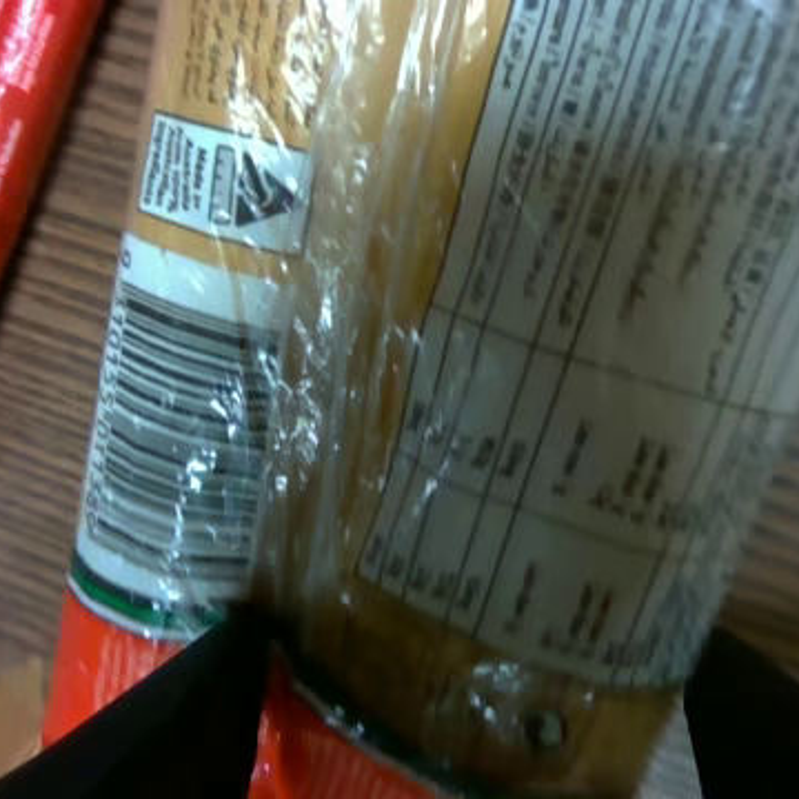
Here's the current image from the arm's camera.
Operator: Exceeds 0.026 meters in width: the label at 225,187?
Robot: No
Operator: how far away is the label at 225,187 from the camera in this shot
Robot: 3.0 inches
